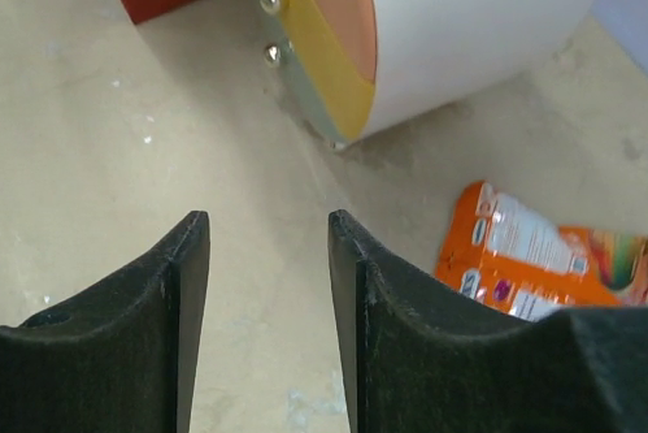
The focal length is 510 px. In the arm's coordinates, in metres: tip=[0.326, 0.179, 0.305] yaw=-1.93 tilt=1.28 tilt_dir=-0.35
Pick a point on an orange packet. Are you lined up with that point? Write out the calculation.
Orange packet: pixel (525, 265)
Where the gripper would land if it went straight down: (274, 318)
Error right in the image ≈ 0.199 m
Error up in the image ≈ 0.035 m
Image right, in the arm's axes = (cos(yaw), sin(yaw)) = (cos(-1.93), sin(-1.93)) = (-0.352, -0.936)
Image up, in the arm's axes = (-sin(yaw), cos(yaw)) = (0.936, -0.352)
Move = error right × image right + error up × image up = 0.199 × (-0.352, -0.936) + 0.035 × (0.936, -0.352) = (-0.037, -0.199) m
Goal = tip + move = (0.326, 0.179) + (-0.037, -0.199) = (0.289, -0.020) m
Length of the move = √((-0.037)² + (-0.199)²) = 0.202 m
Lined up (within 0.02 m)? 0.202 ≥ 0.02, so no
